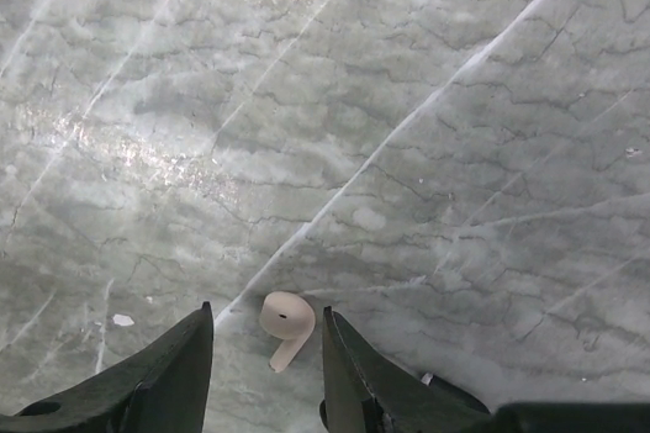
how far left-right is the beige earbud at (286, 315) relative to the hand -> 0.7 cm to the right
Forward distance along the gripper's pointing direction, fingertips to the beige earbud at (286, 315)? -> ~1.1 cm
